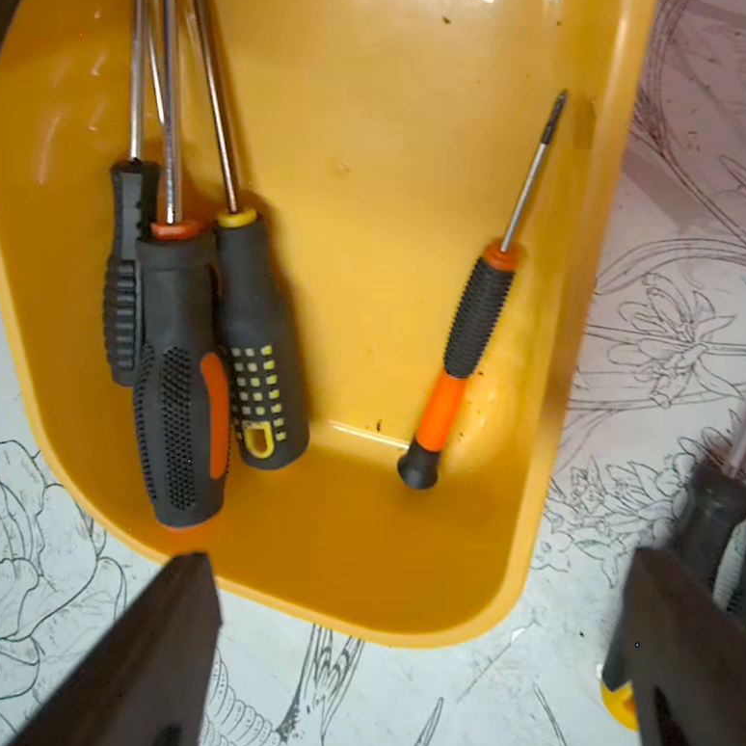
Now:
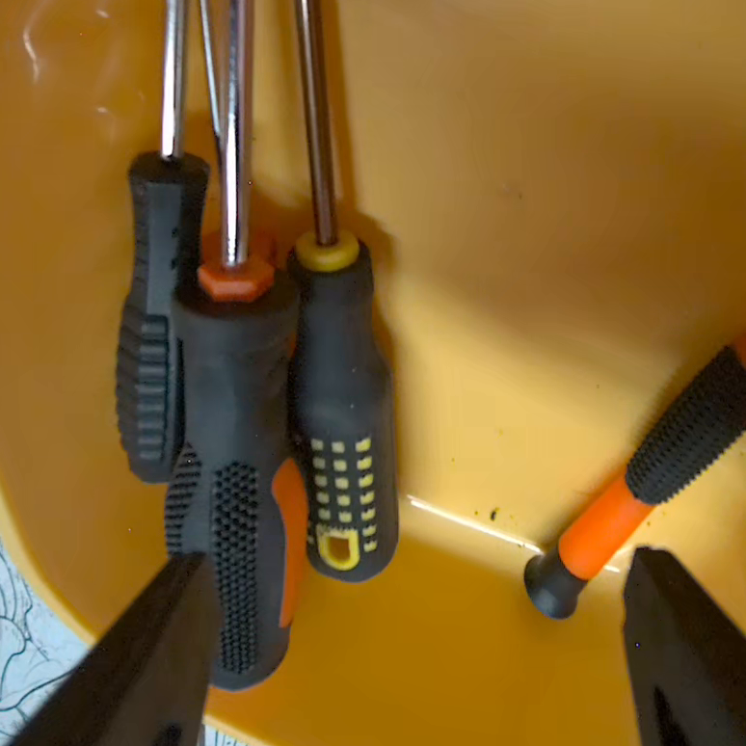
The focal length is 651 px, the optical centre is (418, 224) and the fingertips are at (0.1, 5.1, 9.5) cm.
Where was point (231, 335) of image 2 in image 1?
[170, 256]
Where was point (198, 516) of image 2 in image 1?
[152, 390]
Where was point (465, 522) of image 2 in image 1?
[358, 434]
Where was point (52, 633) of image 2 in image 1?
[60, 567]
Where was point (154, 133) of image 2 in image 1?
[126, 146]
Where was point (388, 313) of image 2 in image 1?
[282, 265]
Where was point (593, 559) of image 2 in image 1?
[438, 433]
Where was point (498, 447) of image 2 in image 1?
[369, 364]
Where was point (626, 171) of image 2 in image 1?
[399, 150]
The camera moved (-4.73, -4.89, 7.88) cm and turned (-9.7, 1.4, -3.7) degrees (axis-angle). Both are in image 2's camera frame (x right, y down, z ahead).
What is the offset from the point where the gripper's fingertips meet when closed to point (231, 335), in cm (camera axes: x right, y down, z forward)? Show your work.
Match in image 1: (170, 256)
Lens distortion: small
With the camera's turn undone = (170, 256) rotated by (9.7, -1.4, 3.7) degrees = (151, 128)
Disparity in y = 128 - 335 = -207 px
Pixels from centre = 128 - 224 = -96 px
Depth = (focal length × move down - pixels from centre × move ahead) / disparity = (651 × (-4.89) - (-96) × 7.88) / (-207) = (-3183.39 - (-756.48)) / (-207) = -2426.91 / (-207) = 11.7 cm
Right of the camera = (x - centre x) × depth / focal length = (231 - 418) × 11.7 / 651 = -3.4 cm
Down from the camera = (y - centre y) × depth / focal length = (335 - 224) × 11.7 / 651 = 2.0 cm
From the fingertips = (right, down, depth) - fingertips = (-3.4, 2.0, 11.7) - (0.1, 5.1, 9.5) = (-3.5, -3.1, 2.2) cm
Between the fingers? no
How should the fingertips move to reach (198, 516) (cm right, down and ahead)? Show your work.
Match in image 1: (152, 390)
Lens distortion: small
With the camera's turn undone = (152, 390) rotated by (9.7, -1.4, 3.7) degrees = (134, 260)
Disparity in y = 260 - 516 = -256 px
Pixels from centre = 260 - 224 = 36 px
Depth = (focal length × move down - pixels from centre × move ahead) / disparity = (651 × (-4.89) - 36 × 7.88) / (-256) = (-3183.39 - 283.68) / (-256) = -3467.07 / (-256) = 13.5 cm
Right of the camera ≈ -4.6 cm
Down from the camera ≈ 5.7 cm
From the fingertips = (right, down, depth) - fingertips = (-4.6, 5.7, 13.5) - (0.1, 5.1, 9.5) = (-4.7, 0.6, 4.0) cm
Between the fingers? no
